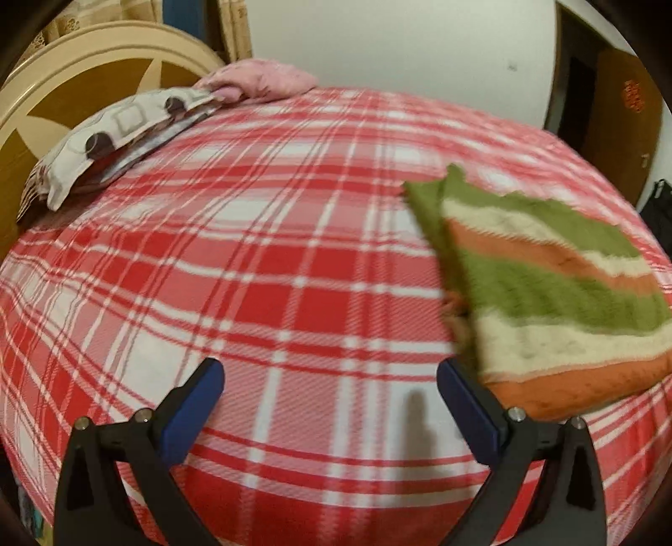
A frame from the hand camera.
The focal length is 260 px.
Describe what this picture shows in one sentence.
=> A two-fingered gripper hovers over a bed with a red and white plaid cover, with a folded green, cream and orange striped knit item on it and pillows near the headboard.
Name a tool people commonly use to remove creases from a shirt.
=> A clothes iron
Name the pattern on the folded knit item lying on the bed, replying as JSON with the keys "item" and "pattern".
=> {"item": "folded knit item", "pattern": "stripes"}
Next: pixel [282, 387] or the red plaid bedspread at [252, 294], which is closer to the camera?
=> pixel [282, 387]
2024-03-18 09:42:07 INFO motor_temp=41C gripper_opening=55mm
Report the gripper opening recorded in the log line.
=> 55 mm
